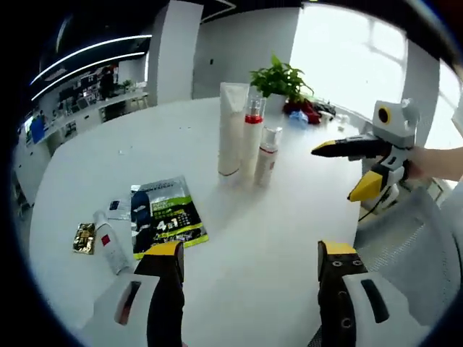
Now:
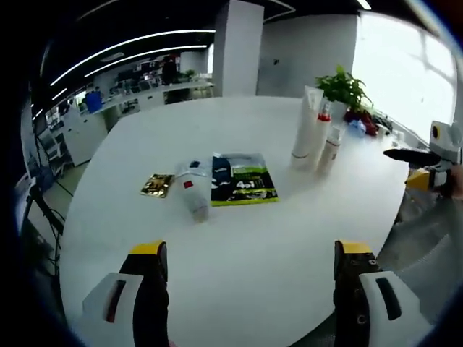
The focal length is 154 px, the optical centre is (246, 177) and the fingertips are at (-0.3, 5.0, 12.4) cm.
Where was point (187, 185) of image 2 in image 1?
[105, 241]
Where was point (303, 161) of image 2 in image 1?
[234, 177]
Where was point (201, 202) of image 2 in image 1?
[120, 263]
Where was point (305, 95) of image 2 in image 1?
[223, 95]
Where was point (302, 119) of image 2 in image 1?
[224, 127]
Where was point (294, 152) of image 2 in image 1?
[221, 170]
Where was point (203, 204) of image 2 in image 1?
[123, 265]
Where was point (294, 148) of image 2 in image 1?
[220, 165]
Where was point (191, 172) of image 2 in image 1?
[110, 218]
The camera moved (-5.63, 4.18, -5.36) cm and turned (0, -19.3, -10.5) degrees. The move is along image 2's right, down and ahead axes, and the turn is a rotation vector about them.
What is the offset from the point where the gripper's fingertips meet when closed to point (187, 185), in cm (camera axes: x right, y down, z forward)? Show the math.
Same point in image 1: (105, 241)
Lens distortion: too large to triangulate
Depth ≈ 23.8 cm
Right of the camera ≈ -9.7 cm
Down from the camera ≈ 1.2 cm
From the fingertips = (right, down, depth) - fingertips = (-9.7, 1.2, 23.8) - (-0.3, 5.0, 12.4) = (-9.4, -3.8, 11.4) cm
Is that point where the fingertips would close? no
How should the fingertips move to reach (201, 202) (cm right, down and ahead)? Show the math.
Same point in image 1: (120, 263)
Lens distortion: too large to triangulate
Depth ≈ 21.8 cm
Right of the camera ≈ -6.7 cm
Down from the camera ≈ 3.7 cm
From the fingertips = (right, down, depth) - fingertips = (-6.7, 3.7, 21.8) - (-0.3, 5.0, 12.4) = (-6.4, -1.3, 9.4) cm
Is that point where the fingertips would close? no
